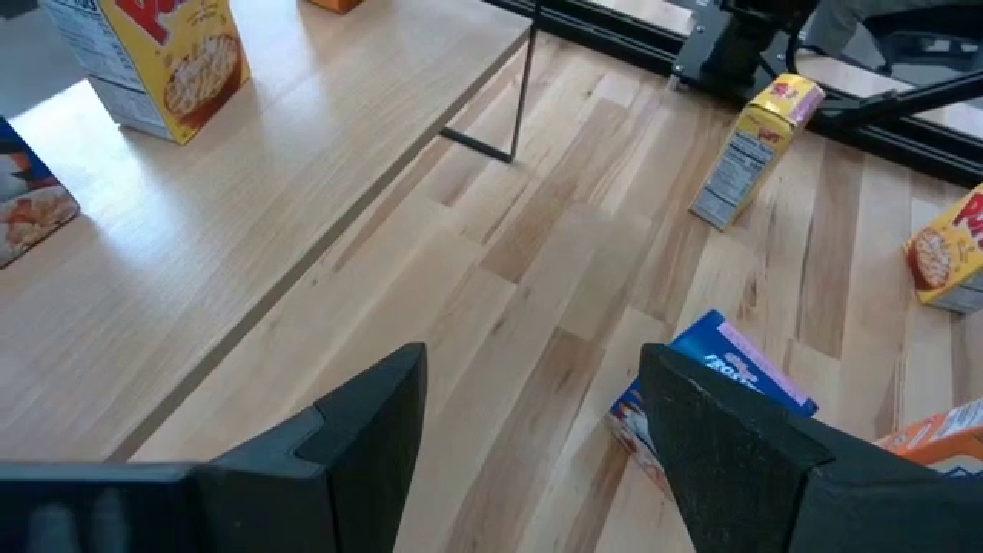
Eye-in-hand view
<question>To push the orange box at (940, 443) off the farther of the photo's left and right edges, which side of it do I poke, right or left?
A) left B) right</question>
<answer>B)</answer>
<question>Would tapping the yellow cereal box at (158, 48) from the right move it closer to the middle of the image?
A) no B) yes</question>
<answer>A)</answer>
